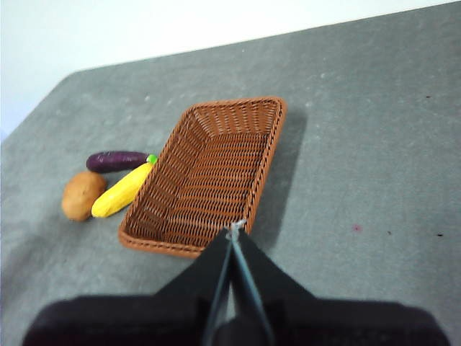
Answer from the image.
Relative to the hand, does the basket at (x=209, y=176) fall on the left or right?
left
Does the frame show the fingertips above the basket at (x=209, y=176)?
no
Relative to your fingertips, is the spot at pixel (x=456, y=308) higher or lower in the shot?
lower
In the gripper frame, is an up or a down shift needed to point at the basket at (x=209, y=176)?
down
